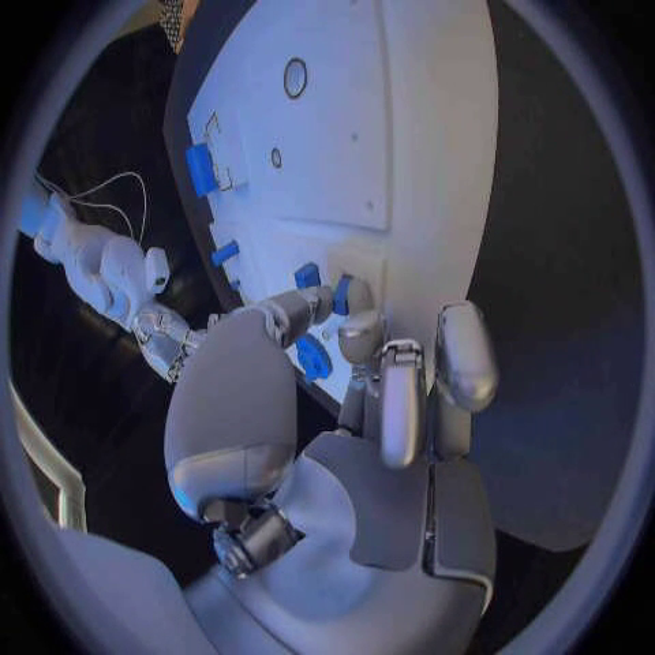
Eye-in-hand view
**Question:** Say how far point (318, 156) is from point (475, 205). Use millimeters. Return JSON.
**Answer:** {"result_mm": 91}

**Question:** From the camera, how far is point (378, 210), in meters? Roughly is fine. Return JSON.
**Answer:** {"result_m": 0.09}

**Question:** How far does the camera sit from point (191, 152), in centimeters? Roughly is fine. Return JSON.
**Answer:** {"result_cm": 16}

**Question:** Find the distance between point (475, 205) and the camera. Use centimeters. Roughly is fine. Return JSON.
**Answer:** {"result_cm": 6}

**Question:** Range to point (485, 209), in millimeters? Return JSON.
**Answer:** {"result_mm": 61}

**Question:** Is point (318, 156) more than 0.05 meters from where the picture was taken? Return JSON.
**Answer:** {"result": true}

